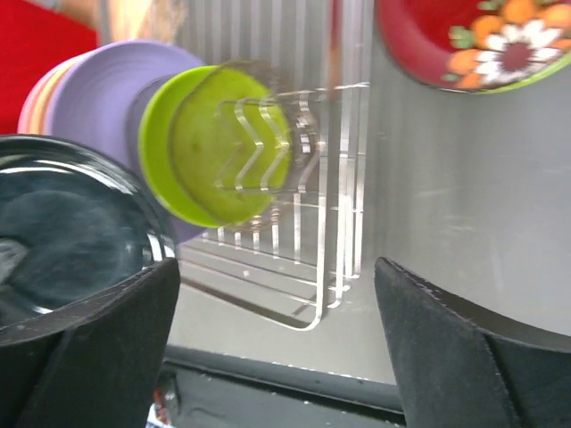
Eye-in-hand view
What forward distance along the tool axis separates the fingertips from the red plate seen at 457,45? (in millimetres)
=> 181
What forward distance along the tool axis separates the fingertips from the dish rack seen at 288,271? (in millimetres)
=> 133
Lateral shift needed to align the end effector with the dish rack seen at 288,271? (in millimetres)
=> right 8
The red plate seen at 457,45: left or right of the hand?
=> right
